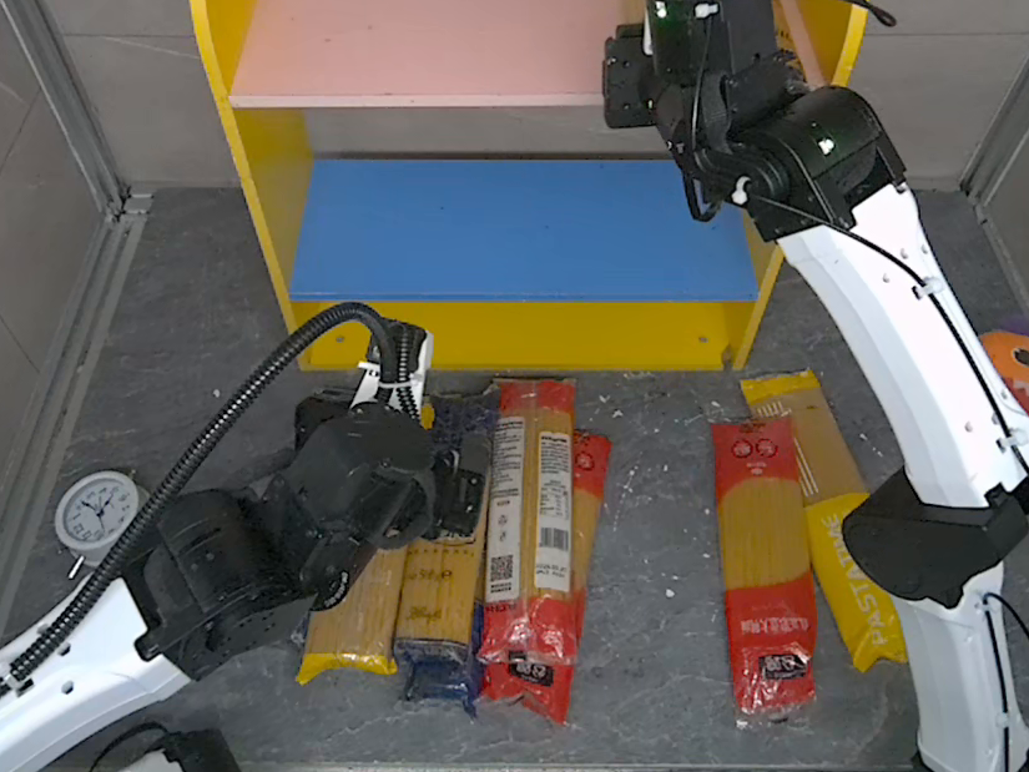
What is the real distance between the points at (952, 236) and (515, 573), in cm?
75.3
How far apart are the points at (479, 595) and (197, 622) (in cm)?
43.4
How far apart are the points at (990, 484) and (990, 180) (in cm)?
88.1
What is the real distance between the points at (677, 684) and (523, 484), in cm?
22.8
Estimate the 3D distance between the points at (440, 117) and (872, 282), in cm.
75.8
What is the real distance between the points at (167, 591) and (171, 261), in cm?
76.5
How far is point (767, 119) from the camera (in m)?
0.509
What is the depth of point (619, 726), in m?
0.811
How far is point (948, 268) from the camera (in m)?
1.152
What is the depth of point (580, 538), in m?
0.891
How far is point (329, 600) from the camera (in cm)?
52.6
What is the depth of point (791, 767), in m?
0.793
